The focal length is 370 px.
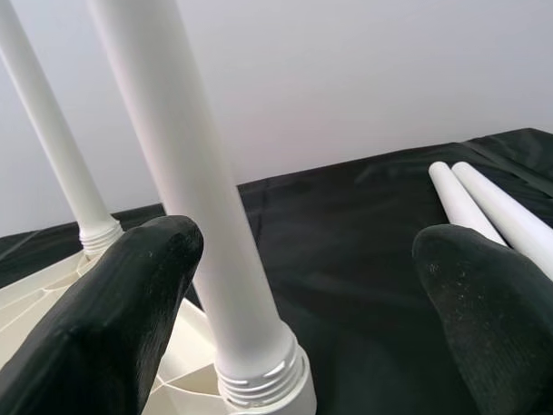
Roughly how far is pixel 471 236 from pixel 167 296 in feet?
0.223

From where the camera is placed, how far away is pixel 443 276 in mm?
85

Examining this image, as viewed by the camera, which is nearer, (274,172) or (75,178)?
(75,178)

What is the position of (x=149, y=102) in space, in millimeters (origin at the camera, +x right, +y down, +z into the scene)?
(-55, -46, 160)

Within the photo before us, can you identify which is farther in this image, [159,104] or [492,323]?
[159,104]

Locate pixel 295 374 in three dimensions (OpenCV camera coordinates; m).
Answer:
(0.011, 0.098, 0.216)

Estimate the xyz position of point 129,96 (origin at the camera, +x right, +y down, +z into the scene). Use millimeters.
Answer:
(-65, -49, 161)

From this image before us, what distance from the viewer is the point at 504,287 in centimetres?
6.5

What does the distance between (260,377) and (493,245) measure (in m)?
0.160

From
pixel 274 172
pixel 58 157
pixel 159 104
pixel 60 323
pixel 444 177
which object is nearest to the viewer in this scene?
pixel 60 323

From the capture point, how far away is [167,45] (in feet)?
0.513

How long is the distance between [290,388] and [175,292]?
0.525 feet

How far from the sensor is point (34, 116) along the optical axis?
339mm

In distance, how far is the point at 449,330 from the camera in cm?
8.5

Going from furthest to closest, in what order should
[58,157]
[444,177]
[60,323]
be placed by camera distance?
1. [444,177]
2. [58,157]
3. [60,323]

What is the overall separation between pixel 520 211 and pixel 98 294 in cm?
39.4

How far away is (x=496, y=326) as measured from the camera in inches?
2.62

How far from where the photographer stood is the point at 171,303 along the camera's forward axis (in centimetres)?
7.8

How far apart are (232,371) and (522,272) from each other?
0.172m

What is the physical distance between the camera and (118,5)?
0.146 meters

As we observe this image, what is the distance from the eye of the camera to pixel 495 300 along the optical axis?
0.218 feet

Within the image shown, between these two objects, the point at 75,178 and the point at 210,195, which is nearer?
the point at 210,195
